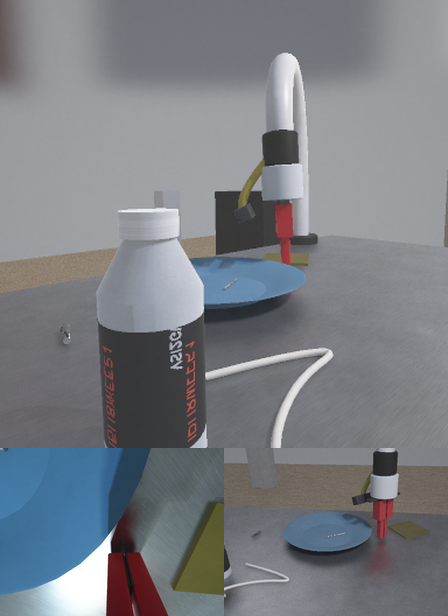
**Question:** How distant is the spot at (188, 544) from the spot at (14, 471)?
Options: 5.4 inches | 3.2 inches
**Answer:** 5.4 inches

**Question:** Determine whether the spot at (188, 544) is positioned farther from the camera than the spot at (106, 594).
Options: No | Yes
**Answer:** No

**Question:** What's the depth of the spot at (63, 613) in this frame?
Options: 5.3 inches | 1.9 inches | 3.2 inches
**Answer:** 5.3 inches

**Question:** i need the depth for the spot at (183, 467)
Options: 1.8 inches | 3.0 inches
**Answer:** 3.0 inches

**Question:** How far away from the viewer does the spot at (140, 515) sit?
Options: 3.5 inches | 6.4 inches | 1.9 inches | 11.6 inches
**Answer:** 3.5 inches

**Question:** What is the distance between the camera and the spot at (151, 471)?
Options: 1.5 inches | 0.7 inches | 3.0 inches
**Answer:** 3.0 inches

**Question:** The spot at (106, 594) and the spot at (183, 467): distance?
Options: 5.0 inches | 3.4 inches
**Answer:** 5.0 inches

**Question:** From where this photo was taken, how far away is the spot at (14, 471)?
Options: 1.7 inches | 2.9 inches
**Answer:** 2.9 inches

